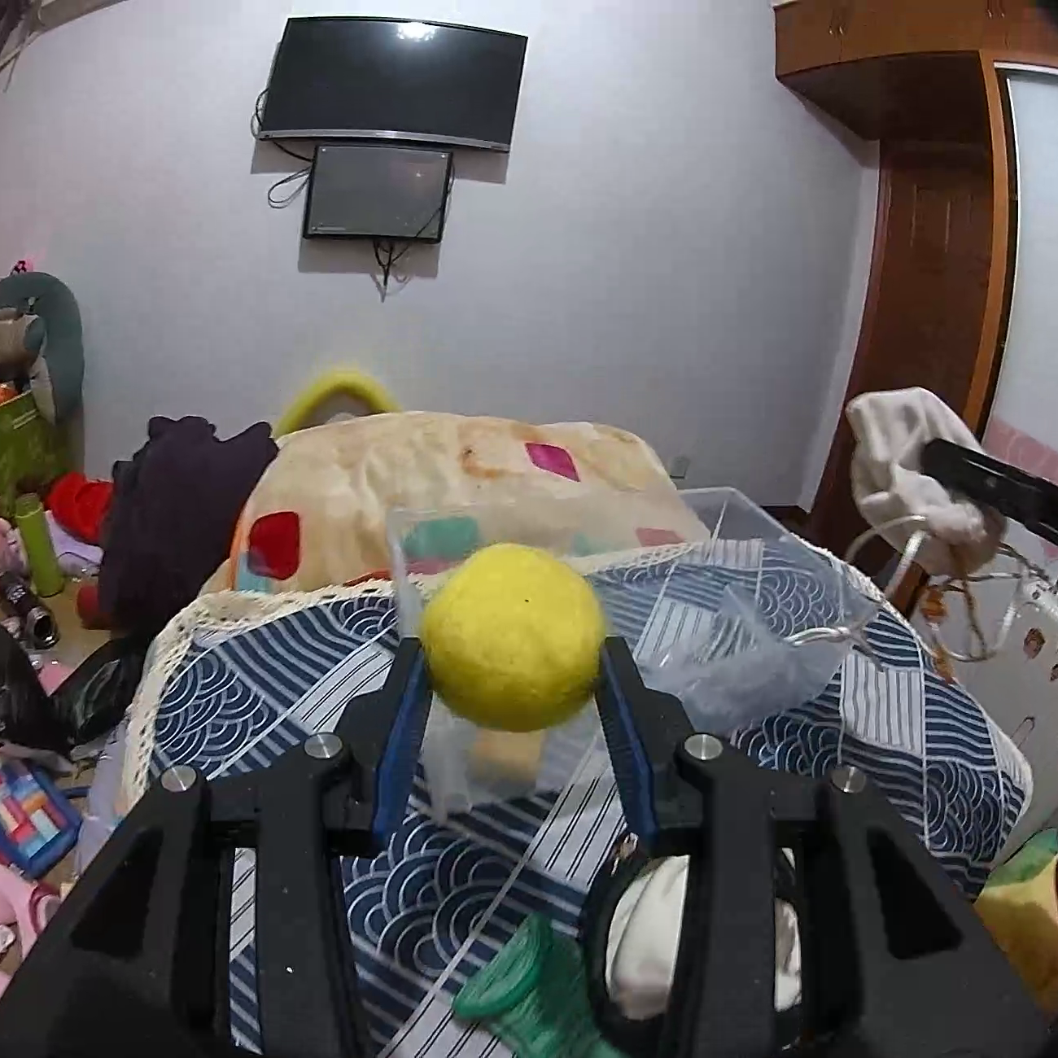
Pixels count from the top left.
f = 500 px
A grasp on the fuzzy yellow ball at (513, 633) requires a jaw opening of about 4.2 centimetres.
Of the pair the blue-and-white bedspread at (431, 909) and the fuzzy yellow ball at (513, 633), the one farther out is the blue-and-white bedspread.
